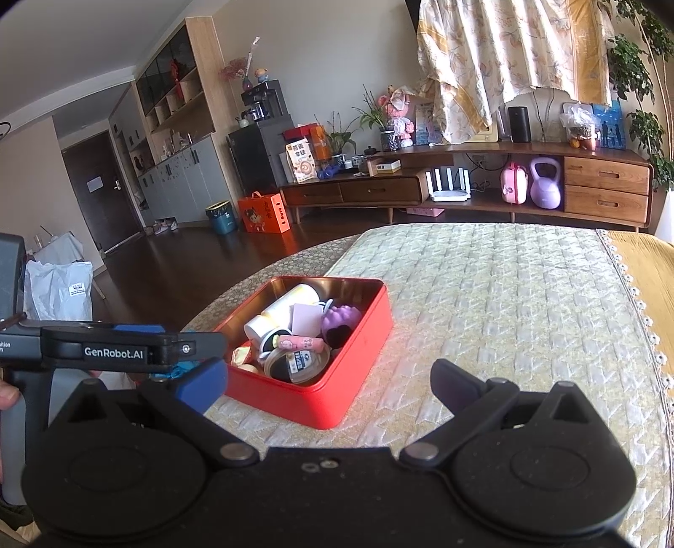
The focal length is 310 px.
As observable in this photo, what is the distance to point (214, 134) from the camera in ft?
8.388

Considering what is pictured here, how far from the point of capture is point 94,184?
12.435 ft

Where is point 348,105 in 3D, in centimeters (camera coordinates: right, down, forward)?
(12.3, -132.1, 200.2)

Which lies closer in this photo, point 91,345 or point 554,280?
point 91,345

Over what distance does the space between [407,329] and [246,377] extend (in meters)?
0.206

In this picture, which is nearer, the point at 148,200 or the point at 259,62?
the point at 259,62

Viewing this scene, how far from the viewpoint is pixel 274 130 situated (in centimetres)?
226.1

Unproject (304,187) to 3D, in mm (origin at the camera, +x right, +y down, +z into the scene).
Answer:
(-198, -741, 2241)

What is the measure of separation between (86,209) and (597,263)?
562.8 cm

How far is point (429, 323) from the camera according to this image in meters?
0.385

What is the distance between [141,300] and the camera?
2156 millimetres

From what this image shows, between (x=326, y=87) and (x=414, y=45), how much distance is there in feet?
2.546

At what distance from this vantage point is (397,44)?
1517 millimetres

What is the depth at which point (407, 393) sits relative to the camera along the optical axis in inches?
11.86

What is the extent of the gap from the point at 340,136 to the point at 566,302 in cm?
218.9

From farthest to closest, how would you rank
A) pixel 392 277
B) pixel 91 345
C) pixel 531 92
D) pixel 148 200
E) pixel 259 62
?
pixel 148 200 → pixel 259 62 → pixel 531 92 → pixel 392 277 → pixel 91 345

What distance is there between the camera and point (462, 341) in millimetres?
340

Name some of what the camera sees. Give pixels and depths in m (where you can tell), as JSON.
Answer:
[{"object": "purple knobbly ball", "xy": [341, 318], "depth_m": 0.353}, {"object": "round clear tub", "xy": [297, 365]}, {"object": "quilted cover", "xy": [506, 316], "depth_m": 0.351}, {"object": "red tin box", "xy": [350, 380], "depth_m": 0.302}]
